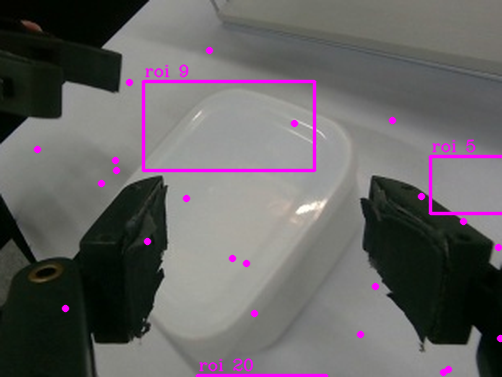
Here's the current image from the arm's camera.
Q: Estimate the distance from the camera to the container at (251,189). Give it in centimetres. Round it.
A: Around 17 cm
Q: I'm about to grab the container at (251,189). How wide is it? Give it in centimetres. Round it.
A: Around 12 cm
